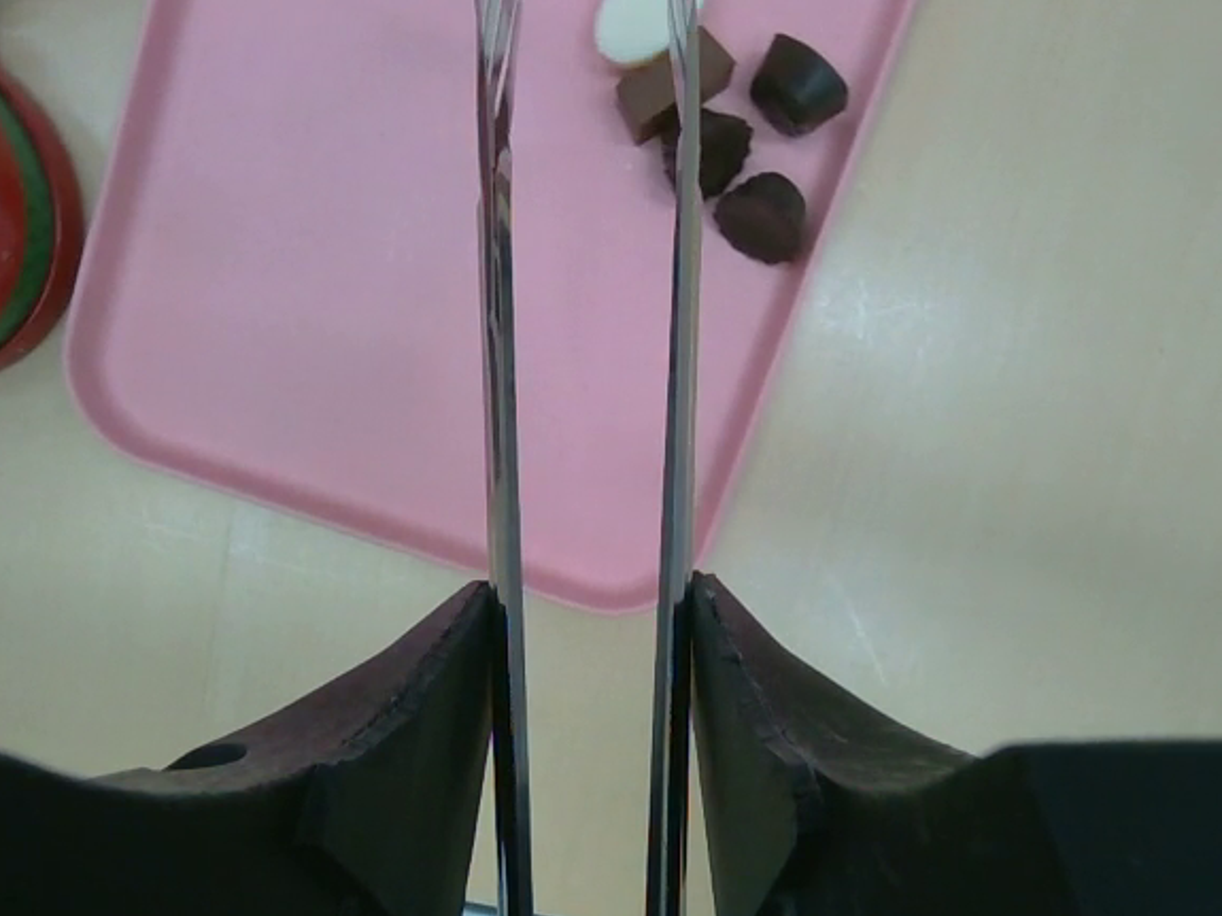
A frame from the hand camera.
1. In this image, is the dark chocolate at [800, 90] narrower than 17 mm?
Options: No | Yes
No
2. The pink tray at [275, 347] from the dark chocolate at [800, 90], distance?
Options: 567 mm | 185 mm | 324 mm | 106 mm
185 mm
